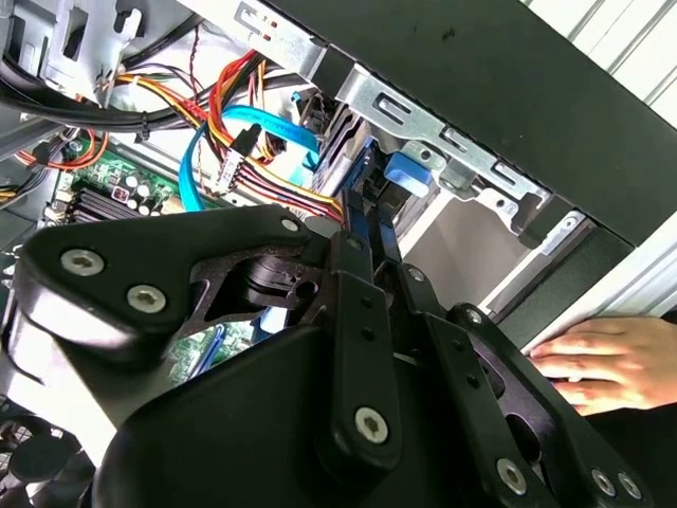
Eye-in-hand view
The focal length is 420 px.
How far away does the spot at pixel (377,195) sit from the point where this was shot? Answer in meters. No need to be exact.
Close to 0.16 meters.
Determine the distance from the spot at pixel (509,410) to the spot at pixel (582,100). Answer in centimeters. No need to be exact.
About 9 centimeters apart.
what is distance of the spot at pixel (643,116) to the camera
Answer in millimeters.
I'd say 128 millimeters.
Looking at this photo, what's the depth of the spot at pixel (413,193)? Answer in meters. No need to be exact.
About 0.16 meters.
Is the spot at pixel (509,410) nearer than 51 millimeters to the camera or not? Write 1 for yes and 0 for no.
0
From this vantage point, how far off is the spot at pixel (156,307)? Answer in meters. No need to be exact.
It's about 0.07 meters away.
